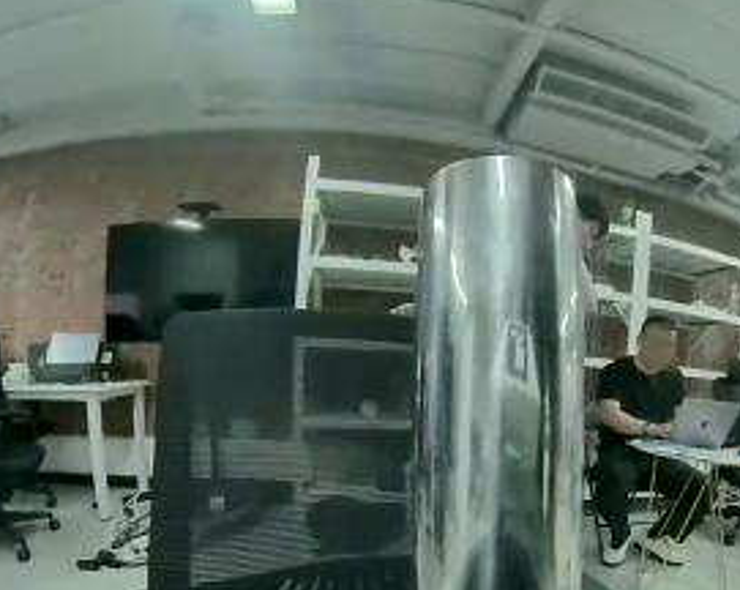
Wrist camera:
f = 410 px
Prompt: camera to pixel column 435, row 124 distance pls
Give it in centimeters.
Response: 312.3 cm

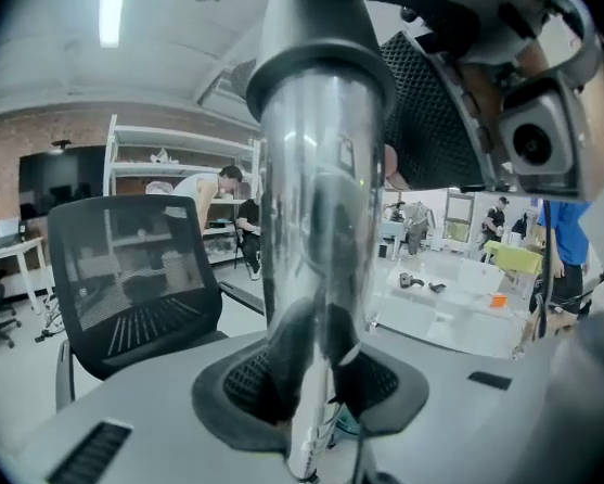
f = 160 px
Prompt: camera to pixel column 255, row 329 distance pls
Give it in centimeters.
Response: 121.3 cm

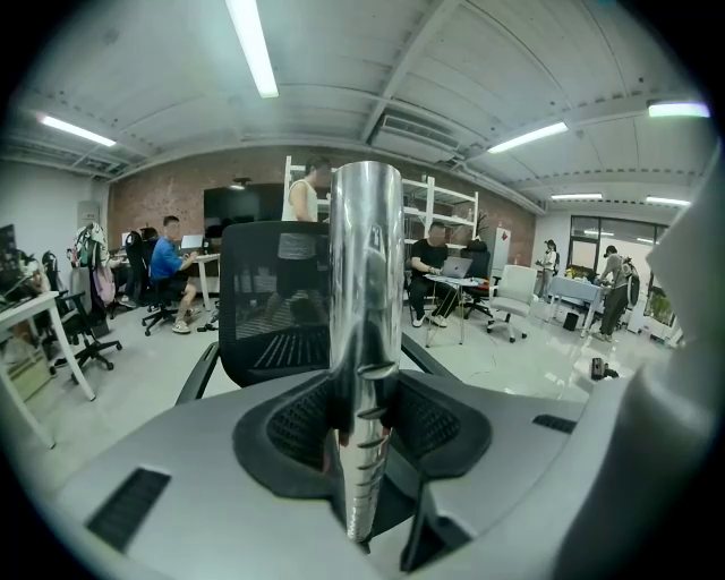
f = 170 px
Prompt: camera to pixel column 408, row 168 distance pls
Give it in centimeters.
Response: 279.5 cm

